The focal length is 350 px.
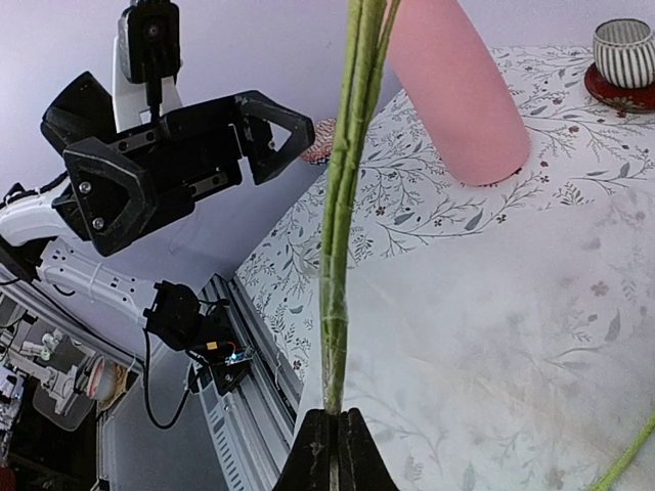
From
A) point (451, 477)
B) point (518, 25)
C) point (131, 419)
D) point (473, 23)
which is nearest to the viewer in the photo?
point (451, 477)

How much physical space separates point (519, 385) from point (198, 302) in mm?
453

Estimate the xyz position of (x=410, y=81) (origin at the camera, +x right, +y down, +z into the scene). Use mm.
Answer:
(88, -173, 338)

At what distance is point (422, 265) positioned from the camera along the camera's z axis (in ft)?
1.317

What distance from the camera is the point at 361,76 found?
6.7 centimetres

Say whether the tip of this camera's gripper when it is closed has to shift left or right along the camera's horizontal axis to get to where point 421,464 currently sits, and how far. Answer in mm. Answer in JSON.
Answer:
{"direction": "right", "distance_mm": 81}

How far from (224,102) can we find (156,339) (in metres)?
0.685

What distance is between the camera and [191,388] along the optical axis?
0.544m

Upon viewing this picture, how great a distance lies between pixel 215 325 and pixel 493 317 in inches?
16.53

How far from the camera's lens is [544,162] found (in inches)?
14.47

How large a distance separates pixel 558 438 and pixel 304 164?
26.60 inches

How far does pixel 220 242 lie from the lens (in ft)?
2.389

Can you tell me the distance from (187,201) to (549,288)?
1.035ft

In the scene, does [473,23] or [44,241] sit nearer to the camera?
[44,241]

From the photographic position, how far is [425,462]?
261 mm

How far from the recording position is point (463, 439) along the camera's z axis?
0.836ft

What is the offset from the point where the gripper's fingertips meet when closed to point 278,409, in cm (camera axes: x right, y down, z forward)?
(-6.5, 15.8, 31.2)

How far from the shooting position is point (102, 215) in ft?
0.529

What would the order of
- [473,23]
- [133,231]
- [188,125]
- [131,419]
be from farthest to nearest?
[131,419]
[473,23]
[188,125]
[133,231]

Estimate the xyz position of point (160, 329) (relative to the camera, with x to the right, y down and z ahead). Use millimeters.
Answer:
(-246, 126, 457)

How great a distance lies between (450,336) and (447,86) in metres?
0.252

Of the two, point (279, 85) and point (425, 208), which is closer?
point (425, 208)

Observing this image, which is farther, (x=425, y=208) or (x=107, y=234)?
(x=425, y=208)

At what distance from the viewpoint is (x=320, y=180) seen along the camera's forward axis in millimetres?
693

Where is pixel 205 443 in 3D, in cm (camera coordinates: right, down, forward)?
(-18.6, 30.0, 44.2)

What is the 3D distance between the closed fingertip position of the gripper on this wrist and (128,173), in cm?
12.1

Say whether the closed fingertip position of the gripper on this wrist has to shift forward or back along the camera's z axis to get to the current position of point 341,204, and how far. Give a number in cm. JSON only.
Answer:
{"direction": "back", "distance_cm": 1.8}
